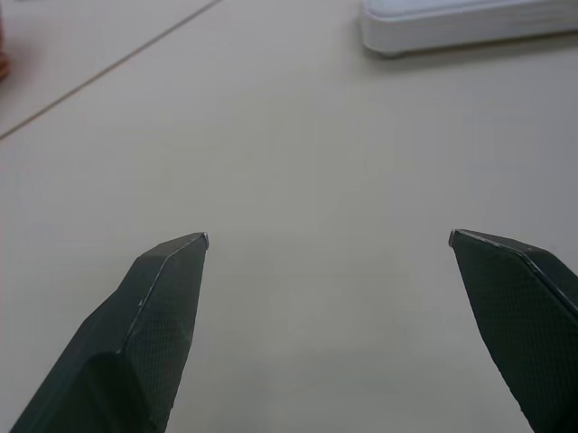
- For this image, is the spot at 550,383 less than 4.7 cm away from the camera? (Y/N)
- N.
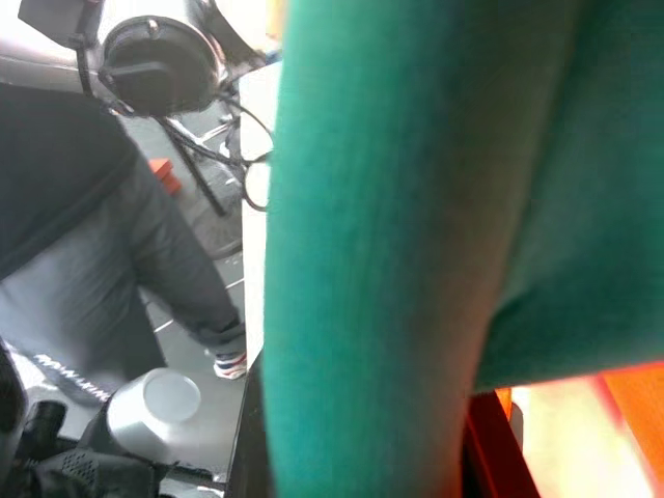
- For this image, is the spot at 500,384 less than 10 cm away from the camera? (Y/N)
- Y.
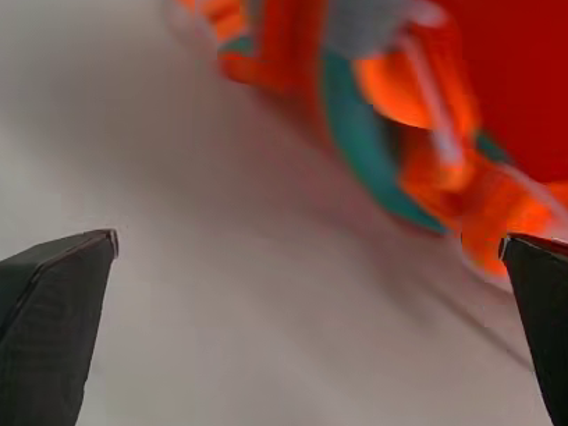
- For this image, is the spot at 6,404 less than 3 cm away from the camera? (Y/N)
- N.
